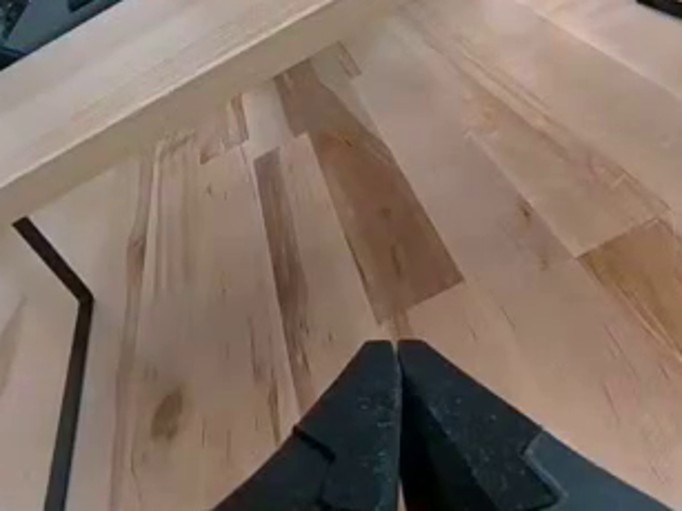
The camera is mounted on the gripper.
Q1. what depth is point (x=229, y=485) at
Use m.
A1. It's about 0.291 m away.

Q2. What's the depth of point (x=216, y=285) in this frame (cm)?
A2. Looks like 41.3 cm.

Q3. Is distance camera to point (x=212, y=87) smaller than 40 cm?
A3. yes

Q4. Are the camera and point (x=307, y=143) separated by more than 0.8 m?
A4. no

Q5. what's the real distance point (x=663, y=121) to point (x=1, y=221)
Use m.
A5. Roughly 0.291 m in a straight line.

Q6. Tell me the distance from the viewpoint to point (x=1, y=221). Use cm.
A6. Roughly 22.8 cm.

